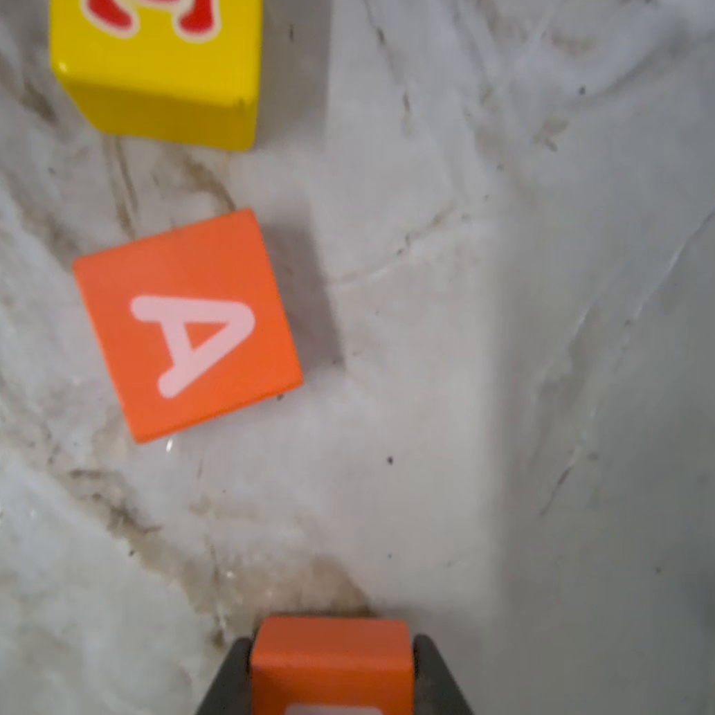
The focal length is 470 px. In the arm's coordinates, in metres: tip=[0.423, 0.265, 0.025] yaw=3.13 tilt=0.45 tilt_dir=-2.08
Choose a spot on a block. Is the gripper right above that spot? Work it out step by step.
Block: at (183, 305)
Where the gripper would land: (335, 662)
Gap right in the image ≈ -0.029 m
Gap up in the image ≈ 0.065 m
Image right, in the arm's axes = (cos(yaw), sin(yaw)) = (cos(3.13), sin(3.13)) = (-1.000, 0.012)
Image up, in the arm's axes = (-sin(yaw), cos(yaw)) = (-0.012, -1.000)
Move = gap right × image right + gap up × image up = -0.029 × (-1.000, 0.012) + 0.065 × (-0.012, -1.000) = (0.028, -0.065) m
Goal = tip + move = (0.423, 0.265) + (0.028, -0.065) = (0.451, 0.200) m
Length of the move = √(0.028² + (-0.065)²) = 0.071 m
Lined up (within 0.02 m)? 0.071 ≥ 0.02, so no
